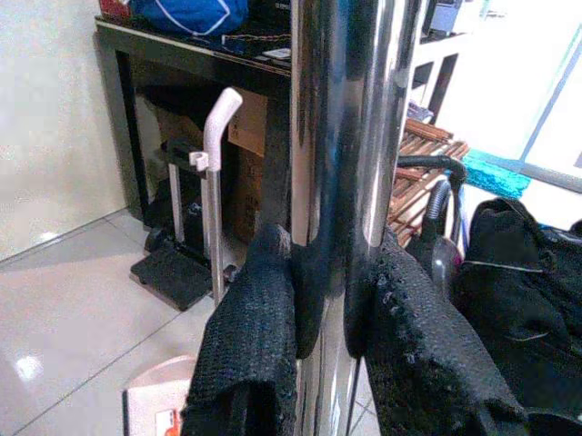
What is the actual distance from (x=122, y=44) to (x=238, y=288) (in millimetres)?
1113

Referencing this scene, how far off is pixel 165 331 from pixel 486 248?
33.25 inches

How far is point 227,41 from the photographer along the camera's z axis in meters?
0.90

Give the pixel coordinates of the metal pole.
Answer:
[338,136]

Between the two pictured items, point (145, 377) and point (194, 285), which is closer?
point (145, 377)

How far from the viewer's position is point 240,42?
0.91 meters

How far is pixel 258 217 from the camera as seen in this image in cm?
117.3

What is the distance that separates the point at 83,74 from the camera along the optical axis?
1.10 metres

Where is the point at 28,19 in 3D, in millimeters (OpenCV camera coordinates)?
(-674, -500, 944)

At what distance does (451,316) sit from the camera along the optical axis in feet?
0.21

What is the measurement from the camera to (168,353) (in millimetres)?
915

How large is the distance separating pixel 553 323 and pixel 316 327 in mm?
884

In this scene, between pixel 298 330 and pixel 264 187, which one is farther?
pixel 264 187

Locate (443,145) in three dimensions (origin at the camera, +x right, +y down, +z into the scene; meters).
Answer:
(0.444, -0.194, 1.049)

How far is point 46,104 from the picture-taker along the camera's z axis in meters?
1.05

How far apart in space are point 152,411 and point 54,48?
986mm

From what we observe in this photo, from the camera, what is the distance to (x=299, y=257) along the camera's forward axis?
0.07 m

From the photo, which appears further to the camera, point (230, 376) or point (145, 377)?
point (145, 377)
